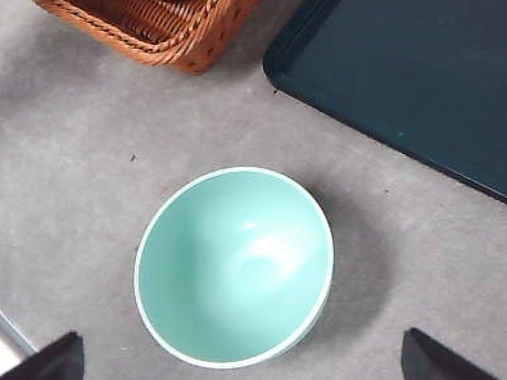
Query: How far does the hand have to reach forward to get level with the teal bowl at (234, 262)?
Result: 24.3 centimeters.
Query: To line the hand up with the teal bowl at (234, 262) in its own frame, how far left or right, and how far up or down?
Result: Left 0.6 centimeters, down 10.1 centimeters.
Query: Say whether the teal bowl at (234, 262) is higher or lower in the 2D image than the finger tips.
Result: Higher.
